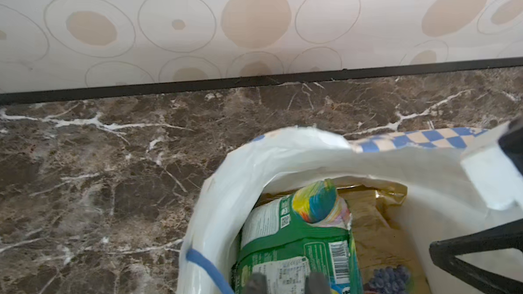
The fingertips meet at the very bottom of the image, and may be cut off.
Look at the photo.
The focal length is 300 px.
[request] Do you know how far the fingertips are from the green packet? In inches, please. Answer in a sentence.
[reply] That's about 8.2 in.
